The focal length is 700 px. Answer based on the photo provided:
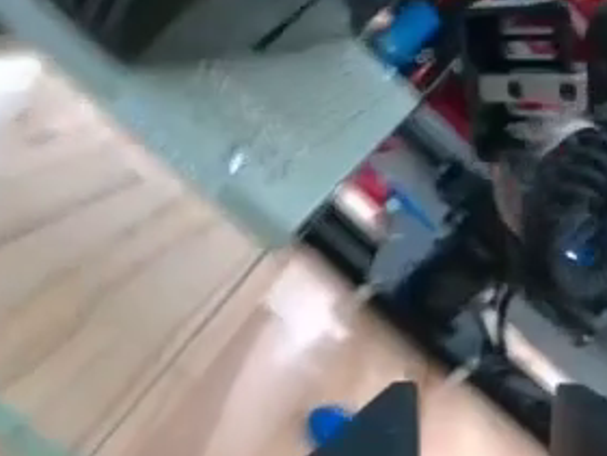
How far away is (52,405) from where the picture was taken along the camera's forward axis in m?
0.320

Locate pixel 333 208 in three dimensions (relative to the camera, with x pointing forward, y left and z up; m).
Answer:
(0.619, -0.028, 0.016)

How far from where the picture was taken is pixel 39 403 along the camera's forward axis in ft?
1.034

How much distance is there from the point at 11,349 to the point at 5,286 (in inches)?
1.50

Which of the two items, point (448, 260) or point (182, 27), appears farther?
point (448, 260)

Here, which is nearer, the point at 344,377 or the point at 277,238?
the point at 277,238

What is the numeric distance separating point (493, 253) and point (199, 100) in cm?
35.5

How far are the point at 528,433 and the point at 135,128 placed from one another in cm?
48.5

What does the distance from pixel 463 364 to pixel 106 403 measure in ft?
1.061

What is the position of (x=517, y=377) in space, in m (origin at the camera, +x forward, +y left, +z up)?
(0.599, -0.192, -0.133)

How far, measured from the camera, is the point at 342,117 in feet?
1.173

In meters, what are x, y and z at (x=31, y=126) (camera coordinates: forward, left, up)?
(0.469, 0.162, 0.060)

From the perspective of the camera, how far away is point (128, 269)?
1.382 feet

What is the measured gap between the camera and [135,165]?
513 millimetres

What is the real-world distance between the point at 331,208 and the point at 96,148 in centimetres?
20.4

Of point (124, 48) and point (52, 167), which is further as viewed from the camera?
point (52, 167)

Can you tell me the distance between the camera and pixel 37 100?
496 millimetres

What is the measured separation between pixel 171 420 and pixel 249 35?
186 mm

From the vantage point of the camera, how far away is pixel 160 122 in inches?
9.04

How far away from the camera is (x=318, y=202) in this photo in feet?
0.853

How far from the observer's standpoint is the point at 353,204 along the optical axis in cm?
65.8

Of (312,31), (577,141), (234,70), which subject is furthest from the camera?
(312,31)

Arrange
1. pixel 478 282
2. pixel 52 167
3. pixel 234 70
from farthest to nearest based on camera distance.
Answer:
pixel 478 282, pixel 52 167, pixel 234 70
